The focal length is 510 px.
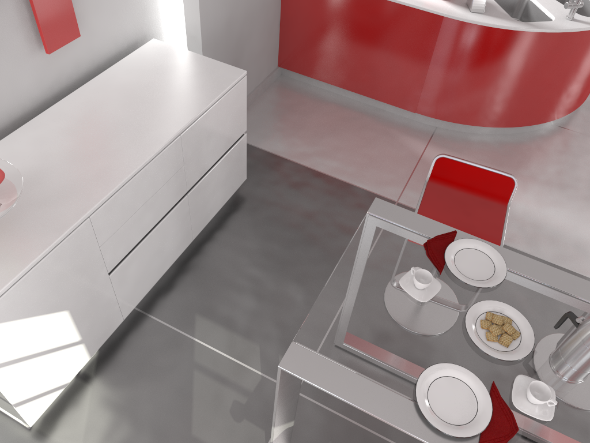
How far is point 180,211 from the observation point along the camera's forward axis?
8.70ft

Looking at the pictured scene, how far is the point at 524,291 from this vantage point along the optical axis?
172cm

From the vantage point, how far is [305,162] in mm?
3592

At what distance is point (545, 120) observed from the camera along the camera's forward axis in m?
3.94

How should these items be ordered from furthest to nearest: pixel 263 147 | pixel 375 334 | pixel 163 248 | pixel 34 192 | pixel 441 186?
1. pixel 263 147
2. pixel 163 248
3. pixel 441 186
4. pixel 34 192
5. pixel 375 334

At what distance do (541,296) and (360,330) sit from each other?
64 centimetres

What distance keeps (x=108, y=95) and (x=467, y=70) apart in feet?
7.88

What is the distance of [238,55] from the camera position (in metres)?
3.56

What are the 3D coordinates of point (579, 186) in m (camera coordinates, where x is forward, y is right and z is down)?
(3.63, 2.02, -0.25)

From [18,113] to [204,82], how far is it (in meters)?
0.87

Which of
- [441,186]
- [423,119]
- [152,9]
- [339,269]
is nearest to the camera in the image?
[339,269]

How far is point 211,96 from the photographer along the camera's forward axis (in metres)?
2.54

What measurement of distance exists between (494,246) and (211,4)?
218 cm

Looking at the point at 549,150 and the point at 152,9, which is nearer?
the point at 152,9

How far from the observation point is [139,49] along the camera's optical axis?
278 centimetres

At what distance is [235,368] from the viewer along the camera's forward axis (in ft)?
8.28

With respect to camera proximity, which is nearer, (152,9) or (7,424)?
(7,424)

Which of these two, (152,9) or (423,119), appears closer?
(152,9)

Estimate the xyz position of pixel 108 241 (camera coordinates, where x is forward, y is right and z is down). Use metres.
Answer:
(2.17, -0.79, 0.09)

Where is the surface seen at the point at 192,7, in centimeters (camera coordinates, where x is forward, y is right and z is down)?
(295, -59, -123)

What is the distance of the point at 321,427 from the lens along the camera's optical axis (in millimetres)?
2360

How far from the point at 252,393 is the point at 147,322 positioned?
2.21 ft

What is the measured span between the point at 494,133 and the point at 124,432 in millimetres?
3286
